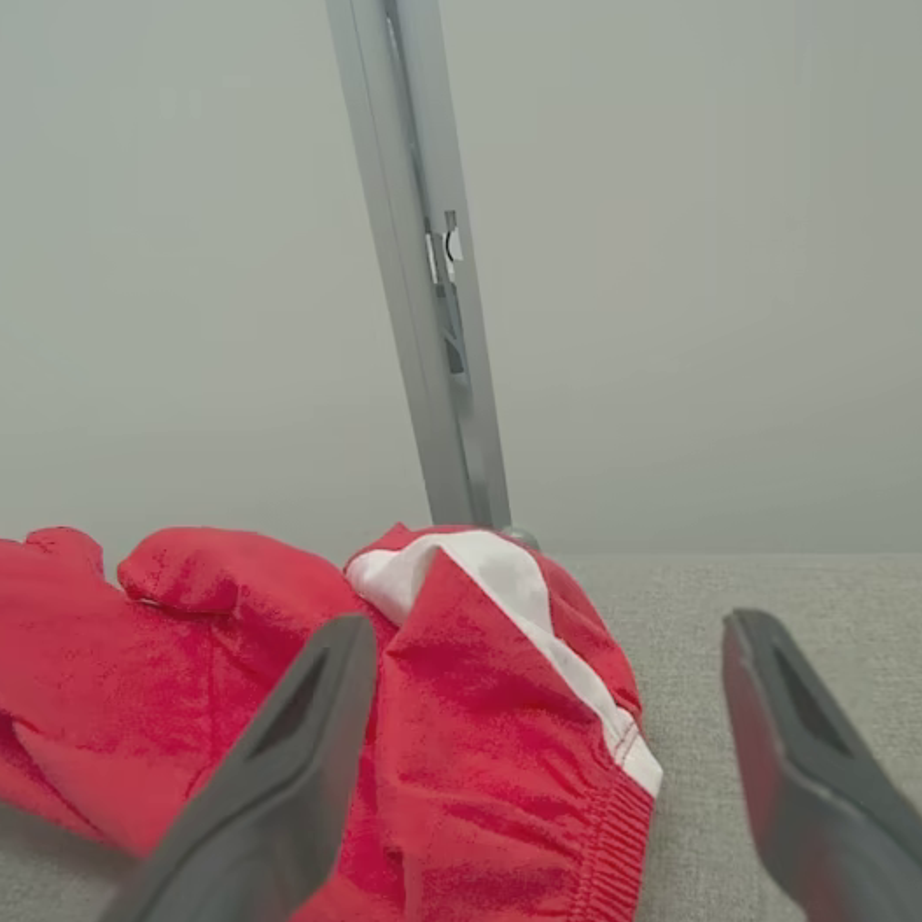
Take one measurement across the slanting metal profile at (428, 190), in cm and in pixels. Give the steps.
True size ≈ 7.5 cm
Edge pixels: (367, 202), (465, 184)
Size in the image = √((465 - 367)² + (202 - 184)²) = 100 px
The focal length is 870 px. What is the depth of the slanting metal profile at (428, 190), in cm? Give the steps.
Distance from the camera = focal length · true size / size in the image = 870 · 7.5 / 100 = 65.2 cm
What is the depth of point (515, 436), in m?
0.708
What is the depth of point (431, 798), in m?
0.202
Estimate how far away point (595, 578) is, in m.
0.397
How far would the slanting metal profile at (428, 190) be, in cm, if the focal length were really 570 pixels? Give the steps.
Distance from the camera = focal length · true size / size in the image = 570 · 7.5 / 100 = 42.8 cm
